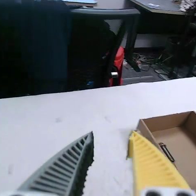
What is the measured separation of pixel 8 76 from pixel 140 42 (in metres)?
2.08

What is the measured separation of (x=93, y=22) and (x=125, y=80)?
1418 millimetres

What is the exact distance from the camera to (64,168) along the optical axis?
91 mm

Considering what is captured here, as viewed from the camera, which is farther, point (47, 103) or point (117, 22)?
point (117, 22)

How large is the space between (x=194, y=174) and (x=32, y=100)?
1.290 ft

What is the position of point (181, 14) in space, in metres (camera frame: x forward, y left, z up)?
(1.906, -0.880, 0.880)

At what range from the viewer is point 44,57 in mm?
480

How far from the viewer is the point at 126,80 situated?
1.92 meters

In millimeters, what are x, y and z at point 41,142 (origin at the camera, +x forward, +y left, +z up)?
(372, 111, -89)

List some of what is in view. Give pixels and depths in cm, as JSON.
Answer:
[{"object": "box", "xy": [165, 118], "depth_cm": 40.4}]

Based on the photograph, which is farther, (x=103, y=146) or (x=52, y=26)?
(x=52, y=26)

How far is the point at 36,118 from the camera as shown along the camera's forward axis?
42.0 cm

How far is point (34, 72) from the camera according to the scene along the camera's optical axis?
19.43 inches

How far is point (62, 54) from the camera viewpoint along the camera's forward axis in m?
0.50

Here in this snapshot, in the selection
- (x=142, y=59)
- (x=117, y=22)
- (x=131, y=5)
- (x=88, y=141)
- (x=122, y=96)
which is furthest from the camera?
(x=142, y=59)

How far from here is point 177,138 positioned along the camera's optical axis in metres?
0.41

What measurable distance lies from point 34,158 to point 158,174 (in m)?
0.30

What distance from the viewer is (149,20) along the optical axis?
214.3 centimetres
